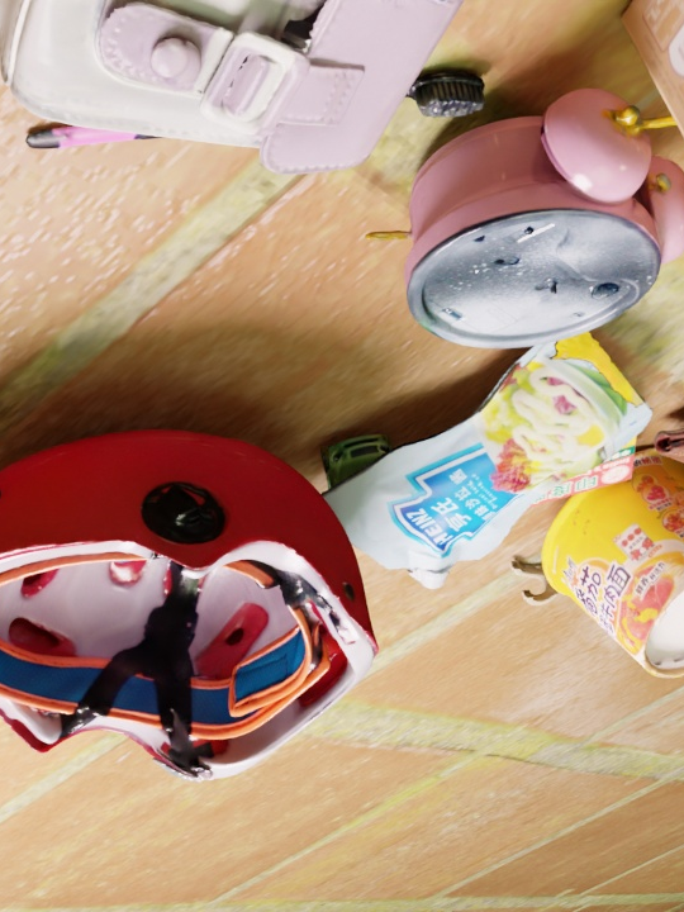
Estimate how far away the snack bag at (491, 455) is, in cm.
69.6
